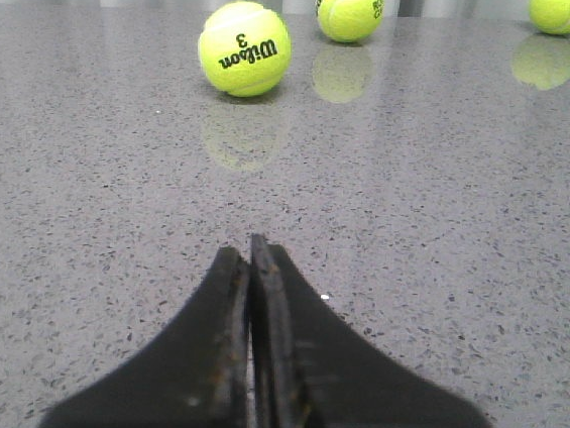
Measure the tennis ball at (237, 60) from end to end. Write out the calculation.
Physical size ≈ 6.5 cm
Edges: (223, 90), (264, 8)
Size in pixels = √((264 − 223)² + (90 − 8)²) = 92 px
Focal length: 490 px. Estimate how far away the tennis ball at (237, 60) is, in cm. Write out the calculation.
Depth = focal length × physical size ÷ size in pixels = 490 × 6.5 ÷ 92 = 34.6 cm
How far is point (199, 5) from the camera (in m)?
0.637
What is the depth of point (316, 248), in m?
0.222
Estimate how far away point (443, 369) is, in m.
0.168
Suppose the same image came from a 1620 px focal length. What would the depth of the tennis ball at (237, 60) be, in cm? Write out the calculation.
Depth = focal length × physical size ÷ size in pixels = 1620 × 6.5 ÷ 92 = 114.5 cm
